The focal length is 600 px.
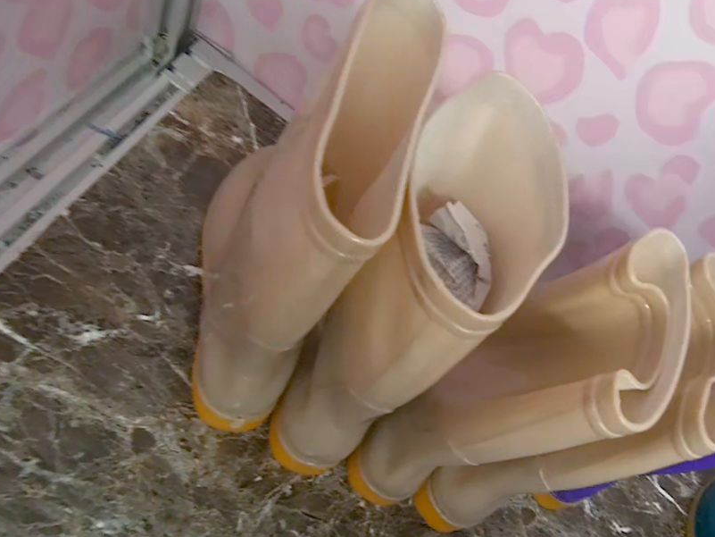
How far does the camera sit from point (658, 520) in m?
0.575

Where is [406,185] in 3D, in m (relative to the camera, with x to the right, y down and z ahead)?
(0.022, -0.031, 0.260)

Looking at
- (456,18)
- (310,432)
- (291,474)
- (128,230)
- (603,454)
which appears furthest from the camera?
(456,18)

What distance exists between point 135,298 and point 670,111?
0.462 meters

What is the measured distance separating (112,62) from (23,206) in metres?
0.185

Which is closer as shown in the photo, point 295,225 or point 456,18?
point 295,225

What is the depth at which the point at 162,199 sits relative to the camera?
0.541m

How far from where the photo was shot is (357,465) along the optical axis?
1.475 ft

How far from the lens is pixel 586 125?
0.550m

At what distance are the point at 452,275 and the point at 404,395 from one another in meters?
0.066

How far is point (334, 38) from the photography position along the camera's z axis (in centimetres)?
61.2

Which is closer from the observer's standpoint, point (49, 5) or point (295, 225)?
point (295, 225)

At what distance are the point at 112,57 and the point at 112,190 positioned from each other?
0.170 meters

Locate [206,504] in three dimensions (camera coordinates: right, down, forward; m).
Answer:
(-0.102, 0.155, 0.425)

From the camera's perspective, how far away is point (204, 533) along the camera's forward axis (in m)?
0.414

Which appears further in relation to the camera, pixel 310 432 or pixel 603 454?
pixel 310 432

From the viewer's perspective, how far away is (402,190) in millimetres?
252

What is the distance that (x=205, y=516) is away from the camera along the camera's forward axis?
16.51 inches

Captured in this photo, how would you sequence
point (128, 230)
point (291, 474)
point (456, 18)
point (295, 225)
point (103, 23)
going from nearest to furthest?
point (295, 225), point (291, 474), point (128, 230), point (456, 18), point (103, 23)

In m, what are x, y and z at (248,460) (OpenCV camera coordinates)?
(-0.078, 0.135, 0.451)

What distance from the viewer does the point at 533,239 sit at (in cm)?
31.6

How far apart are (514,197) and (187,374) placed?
0.271m

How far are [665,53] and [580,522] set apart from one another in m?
0.403
